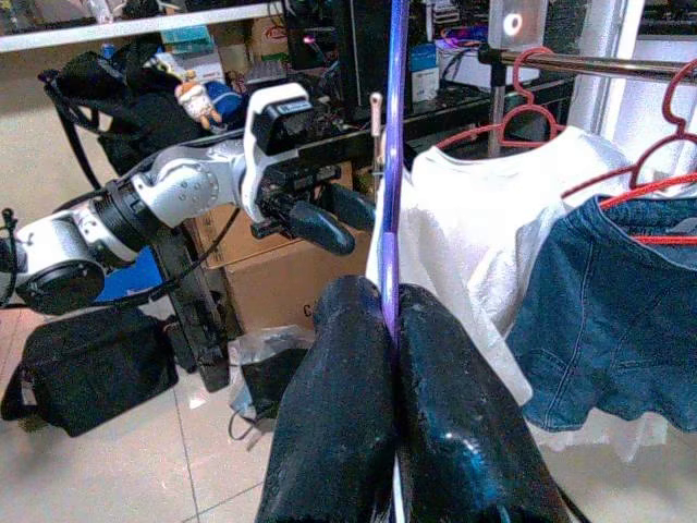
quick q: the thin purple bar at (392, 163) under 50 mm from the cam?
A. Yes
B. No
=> B.
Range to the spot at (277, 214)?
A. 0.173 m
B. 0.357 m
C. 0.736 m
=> B.
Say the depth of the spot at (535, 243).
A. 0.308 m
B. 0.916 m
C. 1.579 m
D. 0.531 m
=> D.
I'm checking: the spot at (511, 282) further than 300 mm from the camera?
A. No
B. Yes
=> B.
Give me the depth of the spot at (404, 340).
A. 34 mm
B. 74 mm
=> B.
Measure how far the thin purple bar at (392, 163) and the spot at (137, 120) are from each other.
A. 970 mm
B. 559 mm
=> A.
